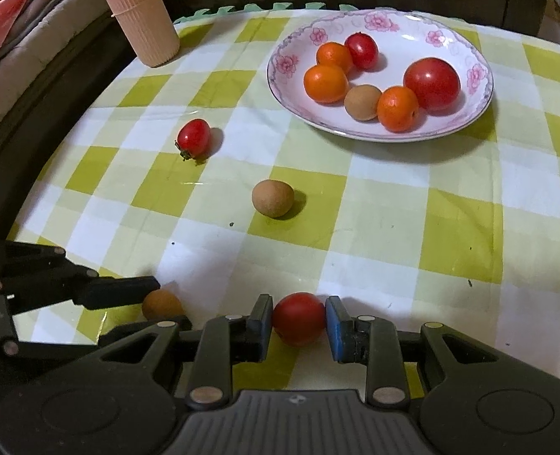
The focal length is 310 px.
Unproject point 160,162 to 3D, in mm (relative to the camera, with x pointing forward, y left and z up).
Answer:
(257, 106, 57)

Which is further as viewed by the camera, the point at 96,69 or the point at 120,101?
the point at 96,69

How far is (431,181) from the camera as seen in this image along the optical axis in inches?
7.60

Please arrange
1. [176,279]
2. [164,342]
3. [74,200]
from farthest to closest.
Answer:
[74,200] > [176,279] > [164,342]

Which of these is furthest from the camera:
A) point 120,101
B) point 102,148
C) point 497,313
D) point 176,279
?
point 120,101

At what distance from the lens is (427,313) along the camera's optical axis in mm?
159

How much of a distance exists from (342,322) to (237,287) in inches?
3.95

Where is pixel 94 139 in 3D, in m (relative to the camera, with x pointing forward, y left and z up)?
(0.298, 0.211, 0.100)

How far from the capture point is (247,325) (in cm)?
10.8

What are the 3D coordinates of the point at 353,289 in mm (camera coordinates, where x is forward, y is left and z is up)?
(176, -43, -36)

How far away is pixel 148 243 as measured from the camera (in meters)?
0.22

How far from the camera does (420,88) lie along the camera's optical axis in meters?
0.19

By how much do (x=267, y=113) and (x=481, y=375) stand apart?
24.7 cm

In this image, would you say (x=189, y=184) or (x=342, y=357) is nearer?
(x=342, y=357)

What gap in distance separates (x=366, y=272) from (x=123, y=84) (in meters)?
0.37

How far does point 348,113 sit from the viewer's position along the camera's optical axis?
0.22 metres

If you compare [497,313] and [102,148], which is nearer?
[497,313]

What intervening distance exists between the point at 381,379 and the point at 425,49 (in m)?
0.29

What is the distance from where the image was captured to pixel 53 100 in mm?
305

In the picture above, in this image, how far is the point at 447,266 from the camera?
167 mm

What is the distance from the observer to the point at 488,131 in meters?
0.20

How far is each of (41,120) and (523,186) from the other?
20.21 inches

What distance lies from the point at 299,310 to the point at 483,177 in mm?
159
